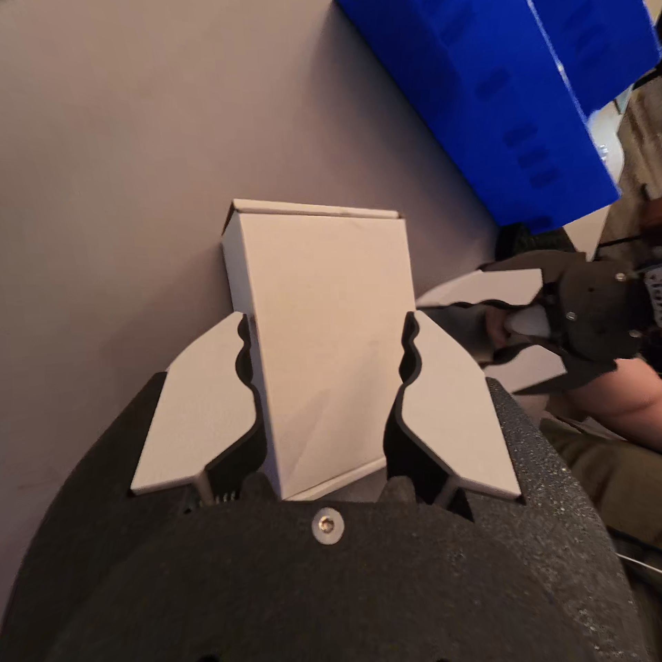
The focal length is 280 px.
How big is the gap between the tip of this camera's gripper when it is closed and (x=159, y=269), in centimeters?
10.6

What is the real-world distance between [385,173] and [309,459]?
23.8 cm

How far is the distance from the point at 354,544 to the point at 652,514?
0.415 m

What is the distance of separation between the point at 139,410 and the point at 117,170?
0.154 metres

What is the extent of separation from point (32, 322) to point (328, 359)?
149mm

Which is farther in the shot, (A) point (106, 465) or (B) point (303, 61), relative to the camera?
(B) point (303, 61)

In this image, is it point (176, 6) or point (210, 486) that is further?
point (176, 6)

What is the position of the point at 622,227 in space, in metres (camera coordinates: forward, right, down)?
(2.230, 2.344, -0.832)

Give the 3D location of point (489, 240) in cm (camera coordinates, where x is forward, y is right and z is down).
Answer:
(31.3, 17.9, -10.2)

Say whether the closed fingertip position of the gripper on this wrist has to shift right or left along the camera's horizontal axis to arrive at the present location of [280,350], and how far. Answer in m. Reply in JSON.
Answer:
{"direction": "left", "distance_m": 0.024}

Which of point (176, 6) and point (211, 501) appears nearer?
point (211, 501)

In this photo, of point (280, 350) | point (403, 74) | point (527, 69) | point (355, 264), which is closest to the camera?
point (280, 350)

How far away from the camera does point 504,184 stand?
275 mm

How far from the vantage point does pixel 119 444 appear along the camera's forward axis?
0.217 feet

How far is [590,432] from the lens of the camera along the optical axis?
1.348ft

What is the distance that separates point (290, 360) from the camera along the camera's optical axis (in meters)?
0.142

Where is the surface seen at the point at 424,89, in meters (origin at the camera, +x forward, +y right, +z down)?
(0.243, 0.082, -0.211)

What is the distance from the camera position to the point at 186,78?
173 millimetres

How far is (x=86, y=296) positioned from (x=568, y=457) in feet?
1.663

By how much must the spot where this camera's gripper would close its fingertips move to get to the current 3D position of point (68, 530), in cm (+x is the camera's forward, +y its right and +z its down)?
(-9.3, -4.7, 4.5)

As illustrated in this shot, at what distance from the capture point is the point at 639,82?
1225 mm

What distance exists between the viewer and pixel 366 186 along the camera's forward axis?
235mm

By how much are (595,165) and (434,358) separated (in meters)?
0.254

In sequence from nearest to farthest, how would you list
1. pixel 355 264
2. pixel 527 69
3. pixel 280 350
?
pixel 280 350, pixel 355 264, pixel 527 69

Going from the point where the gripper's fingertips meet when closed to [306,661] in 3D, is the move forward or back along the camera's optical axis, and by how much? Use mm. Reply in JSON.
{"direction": "back", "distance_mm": 108}

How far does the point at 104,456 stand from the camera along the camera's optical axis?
6.4 centimetres

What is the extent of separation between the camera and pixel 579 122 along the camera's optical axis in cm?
20.3
